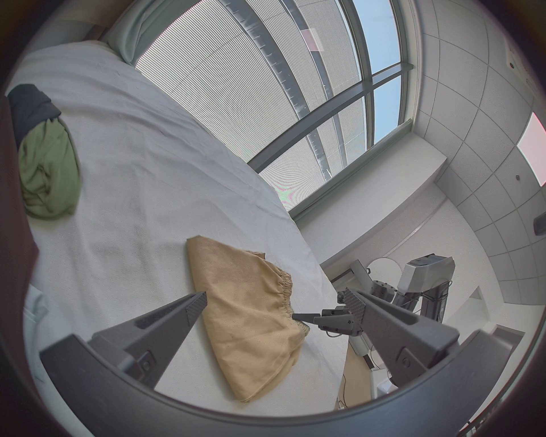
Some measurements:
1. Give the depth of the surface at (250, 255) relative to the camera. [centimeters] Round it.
30 centimeters
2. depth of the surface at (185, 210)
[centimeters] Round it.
27 centimeters
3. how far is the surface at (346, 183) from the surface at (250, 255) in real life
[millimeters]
2125 millimeters
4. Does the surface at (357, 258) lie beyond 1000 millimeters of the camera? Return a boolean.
True
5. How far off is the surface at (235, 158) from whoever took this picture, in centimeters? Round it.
100 centimeters
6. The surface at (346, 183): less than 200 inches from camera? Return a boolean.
True
